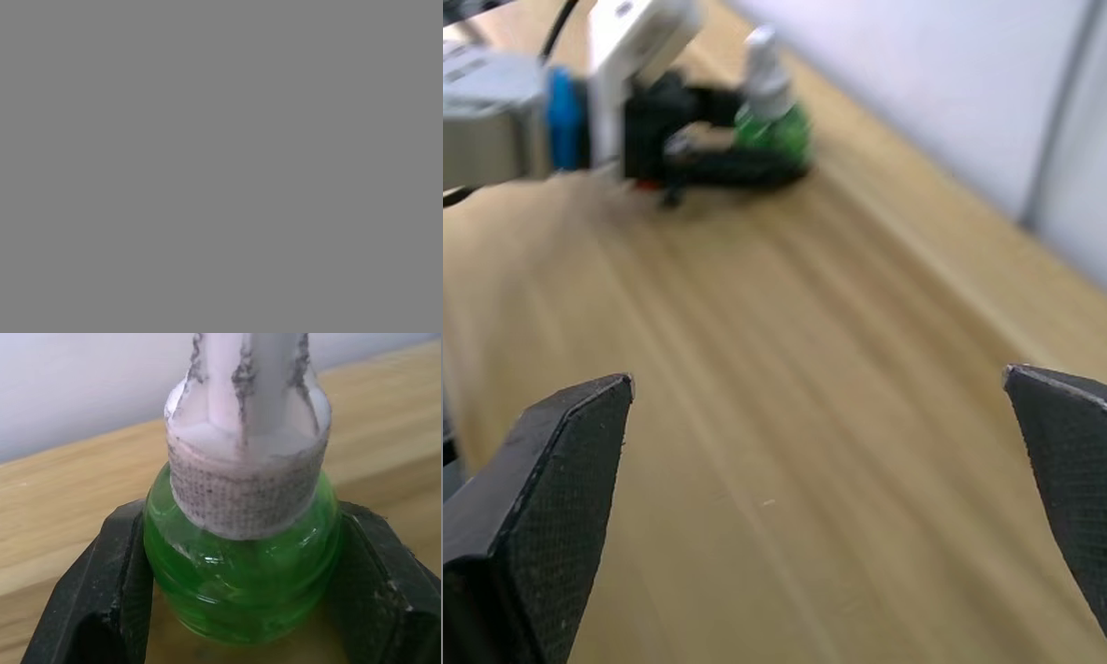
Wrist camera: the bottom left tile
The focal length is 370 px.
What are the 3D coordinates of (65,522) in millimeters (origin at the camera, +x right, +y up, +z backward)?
(-46, -7, -107)

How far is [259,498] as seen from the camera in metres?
0.06

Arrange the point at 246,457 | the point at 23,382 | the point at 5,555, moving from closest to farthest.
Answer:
the point at 246,457
the point at 5,555
the point at 23,382

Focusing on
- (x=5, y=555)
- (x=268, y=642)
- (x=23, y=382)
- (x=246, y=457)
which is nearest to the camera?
(x=246, y=457)

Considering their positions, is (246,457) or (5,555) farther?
(5,555)

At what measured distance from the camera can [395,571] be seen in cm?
6.4

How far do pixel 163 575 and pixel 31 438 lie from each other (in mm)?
103

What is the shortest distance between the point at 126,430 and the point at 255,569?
8.7 cm

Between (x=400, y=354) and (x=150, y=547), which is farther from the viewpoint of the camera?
(x=400, y=354)

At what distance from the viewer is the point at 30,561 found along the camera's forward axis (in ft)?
0.33

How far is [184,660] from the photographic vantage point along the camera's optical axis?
0.268 ft

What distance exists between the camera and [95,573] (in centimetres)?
6.3

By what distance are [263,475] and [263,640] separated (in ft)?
0.14

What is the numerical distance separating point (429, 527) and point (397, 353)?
3.33 inches

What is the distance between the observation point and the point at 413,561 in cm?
6.7

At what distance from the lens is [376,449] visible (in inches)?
4.50

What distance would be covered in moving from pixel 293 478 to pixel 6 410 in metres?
0.12

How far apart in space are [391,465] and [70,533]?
9.7cm

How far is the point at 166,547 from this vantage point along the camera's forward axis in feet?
0.22

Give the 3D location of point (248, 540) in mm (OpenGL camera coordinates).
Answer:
(5, -7, -64)

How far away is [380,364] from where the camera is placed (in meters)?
0.14

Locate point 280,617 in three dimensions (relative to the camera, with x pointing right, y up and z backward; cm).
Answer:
(1.1, -2.2, -6.9)

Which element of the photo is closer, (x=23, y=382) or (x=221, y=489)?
(x=221, y=489)
